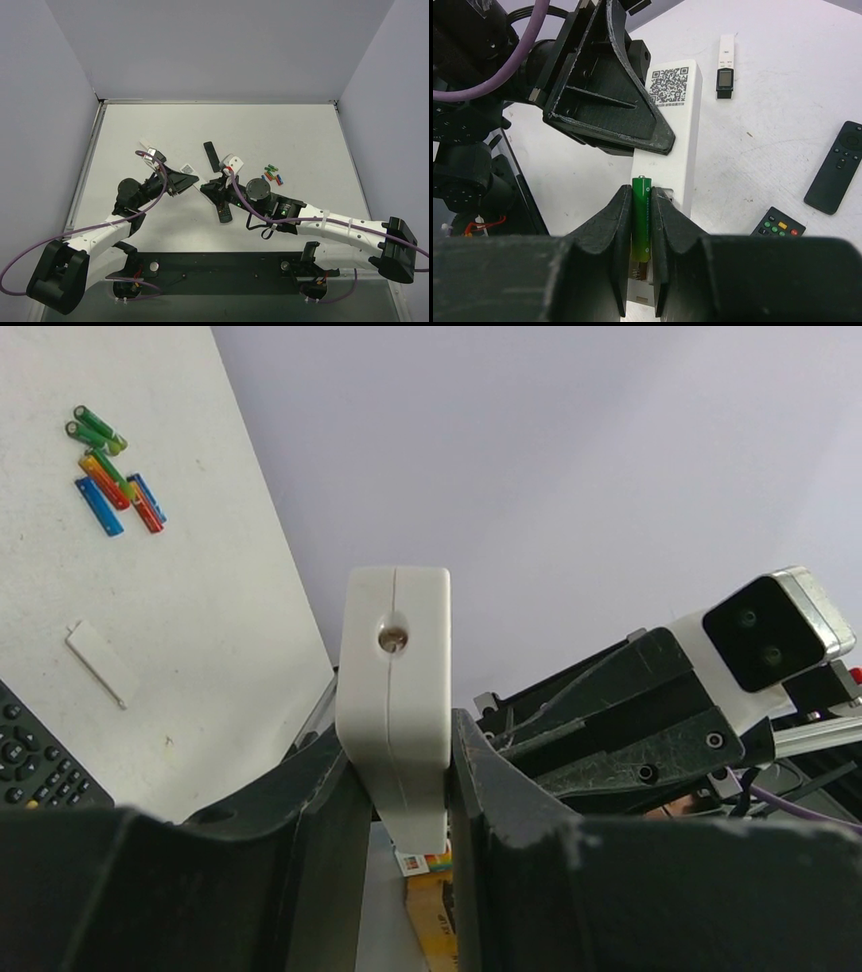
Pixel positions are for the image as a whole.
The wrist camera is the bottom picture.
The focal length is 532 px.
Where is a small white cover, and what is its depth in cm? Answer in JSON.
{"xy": [103, 663], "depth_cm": 34.9}
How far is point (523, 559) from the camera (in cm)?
79.6
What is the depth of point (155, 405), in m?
0.498
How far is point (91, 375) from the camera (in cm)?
41.5
